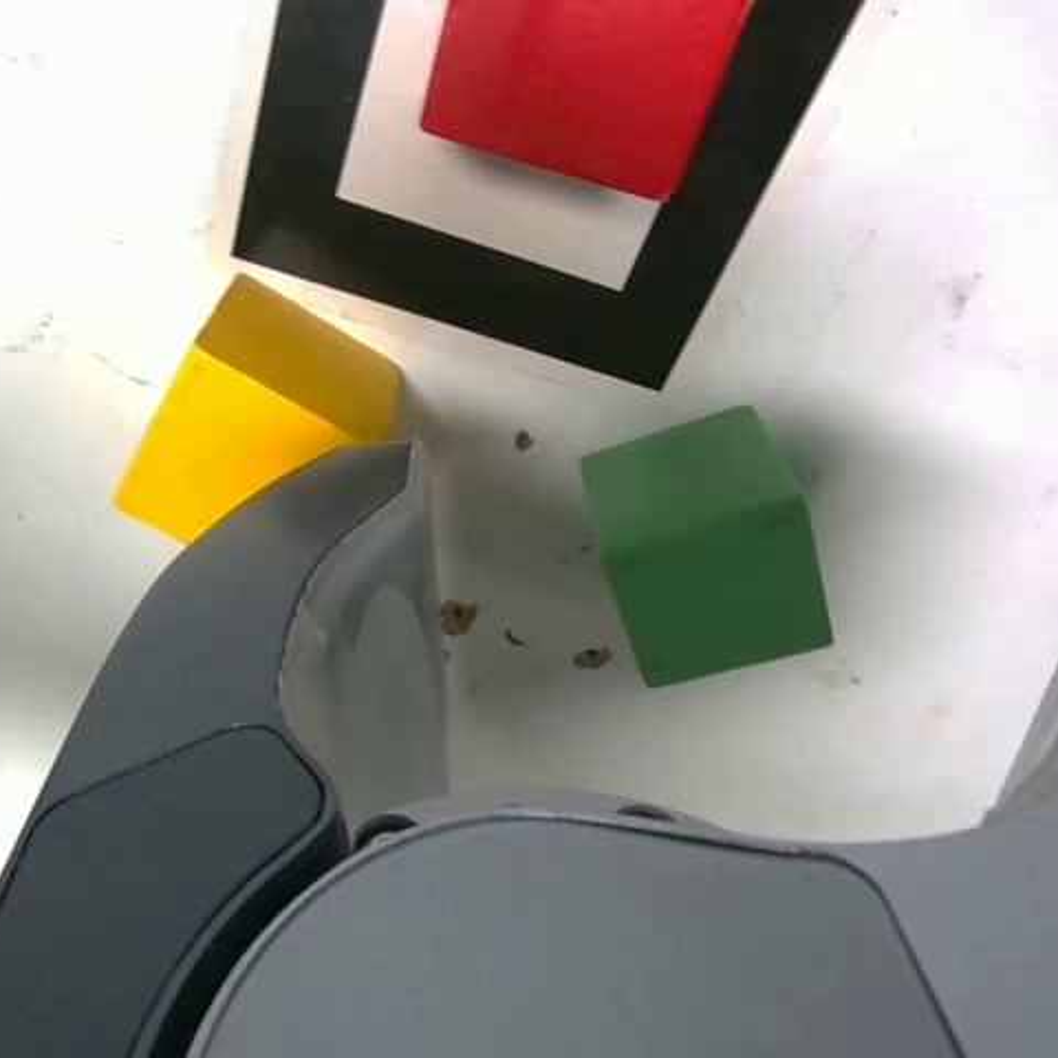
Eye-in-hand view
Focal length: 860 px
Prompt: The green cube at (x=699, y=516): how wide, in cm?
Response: About 3.9 centimetres

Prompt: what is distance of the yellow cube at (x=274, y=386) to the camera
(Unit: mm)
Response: About 154 millimetres

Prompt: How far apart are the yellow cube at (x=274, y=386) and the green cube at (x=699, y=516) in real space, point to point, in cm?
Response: About 8.4 centimetres

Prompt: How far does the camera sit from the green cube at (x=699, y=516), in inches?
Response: About 6.5 inches

